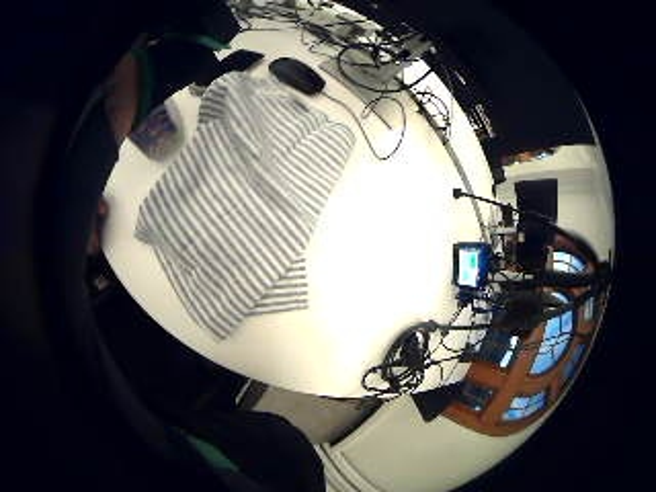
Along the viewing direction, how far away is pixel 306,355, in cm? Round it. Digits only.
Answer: 20
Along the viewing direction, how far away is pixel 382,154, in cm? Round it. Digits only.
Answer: 27
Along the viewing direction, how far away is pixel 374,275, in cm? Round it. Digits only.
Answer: 26
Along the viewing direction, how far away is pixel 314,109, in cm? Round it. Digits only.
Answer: 19
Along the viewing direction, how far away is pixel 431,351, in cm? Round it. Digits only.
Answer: 37
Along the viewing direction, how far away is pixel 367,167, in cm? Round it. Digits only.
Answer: 25
